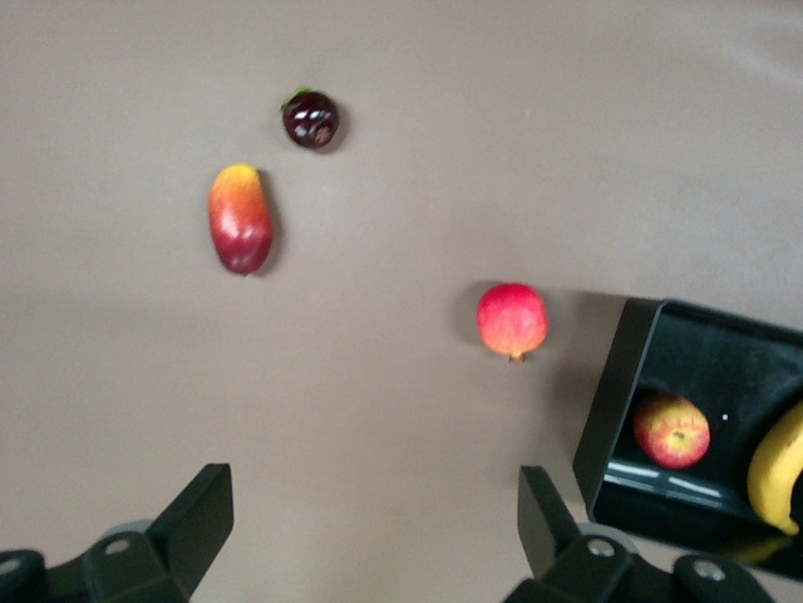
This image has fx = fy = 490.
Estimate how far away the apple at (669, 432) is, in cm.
51.2
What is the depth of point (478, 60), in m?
0.530
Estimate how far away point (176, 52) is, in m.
0.553
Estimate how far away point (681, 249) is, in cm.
54.1
